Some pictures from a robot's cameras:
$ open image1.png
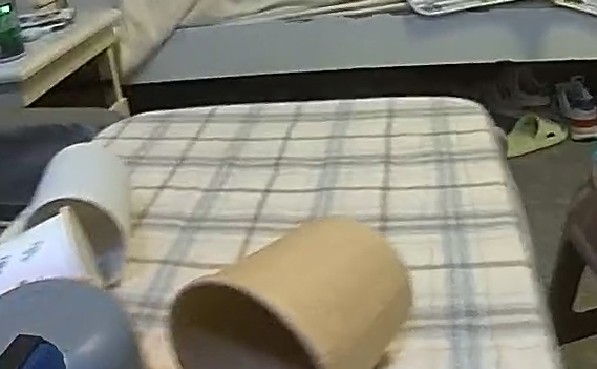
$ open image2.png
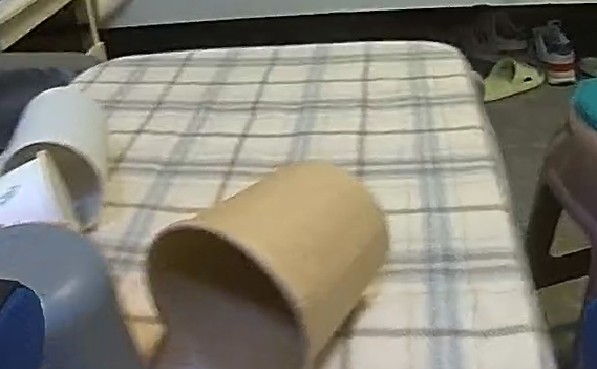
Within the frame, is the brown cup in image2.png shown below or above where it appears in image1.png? Above.
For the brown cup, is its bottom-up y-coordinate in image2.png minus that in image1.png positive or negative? Positive.
